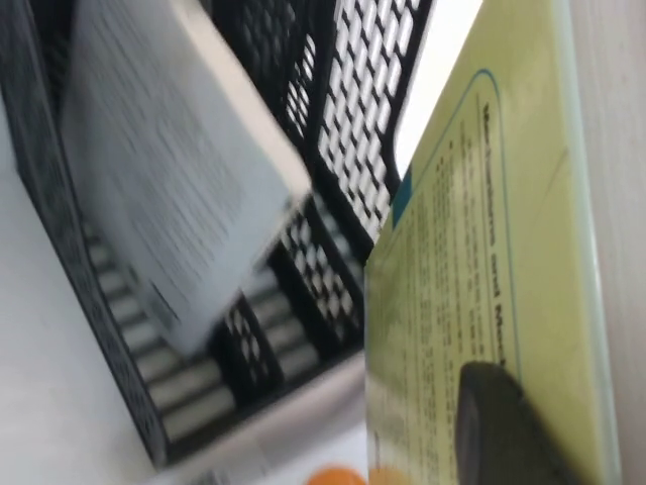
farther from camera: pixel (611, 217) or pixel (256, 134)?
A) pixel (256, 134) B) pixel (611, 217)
A)
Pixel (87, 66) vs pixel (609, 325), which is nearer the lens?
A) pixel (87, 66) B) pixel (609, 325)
B)
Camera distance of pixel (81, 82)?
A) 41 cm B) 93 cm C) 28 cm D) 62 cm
A)
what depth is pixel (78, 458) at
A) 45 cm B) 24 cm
A)
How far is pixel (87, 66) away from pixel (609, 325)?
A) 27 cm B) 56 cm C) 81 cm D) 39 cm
D)
